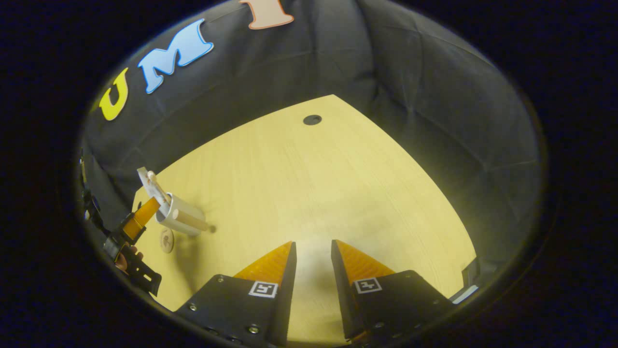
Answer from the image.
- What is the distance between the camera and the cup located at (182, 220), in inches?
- I'd say 8.9 in.
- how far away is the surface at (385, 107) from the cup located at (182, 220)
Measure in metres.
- Looks like 0.775 m.
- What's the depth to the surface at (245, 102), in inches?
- The depth is 19.8 in.
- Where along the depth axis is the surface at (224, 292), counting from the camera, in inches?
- 2.4 in.
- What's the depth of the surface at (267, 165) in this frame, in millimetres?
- The depth is 379 mm.
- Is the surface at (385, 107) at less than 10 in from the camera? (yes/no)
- no
